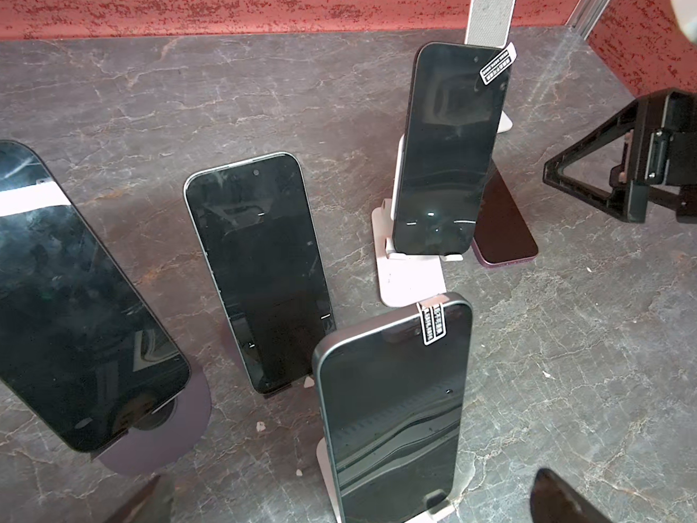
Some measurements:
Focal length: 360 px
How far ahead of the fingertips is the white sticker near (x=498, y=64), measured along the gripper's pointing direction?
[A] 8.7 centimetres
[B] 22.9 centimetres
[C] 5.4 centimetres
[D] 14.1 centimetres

[B] 22.9 centimetres

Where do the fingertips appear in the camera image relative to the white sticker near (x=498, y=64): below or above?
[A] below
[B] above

[A] below

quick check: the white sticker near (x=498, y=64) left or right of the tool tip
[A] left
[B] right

[B] right

